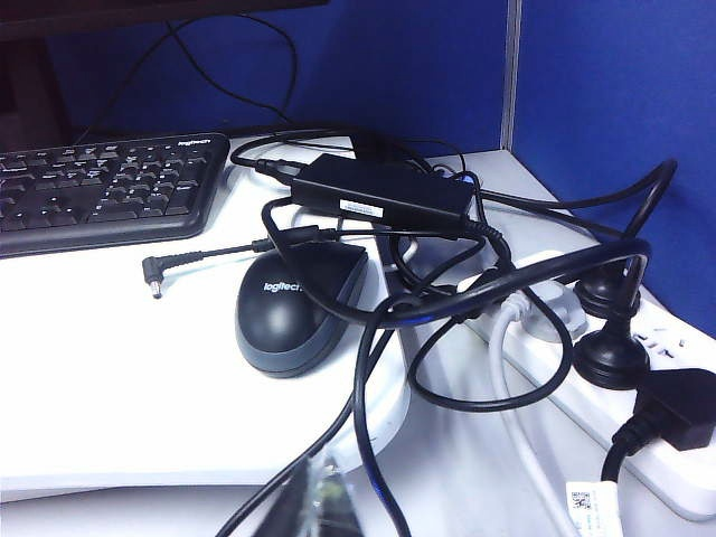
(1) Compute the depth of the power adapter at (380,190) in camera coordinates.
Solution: About 369 millimeters from the camera.
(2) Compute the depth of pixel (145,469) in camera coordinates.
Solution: About 205 millimeters from the camera.
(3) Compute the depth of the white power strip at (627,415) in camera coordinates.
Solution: About 239 millimeters from the camera.
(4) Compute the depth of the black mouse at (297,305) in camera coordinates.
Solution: About 241 millimeters from the camera.
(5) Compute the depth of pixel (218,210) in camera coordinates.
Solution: About 409 millimeters from the camera.
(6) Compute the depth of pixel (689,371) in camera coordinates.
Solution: About 234 millimeters from the camera.
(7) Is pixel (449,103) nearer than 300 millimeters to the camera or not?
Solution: no
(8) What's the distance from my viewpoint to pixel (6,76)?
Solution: 453 millimeters, roughly.
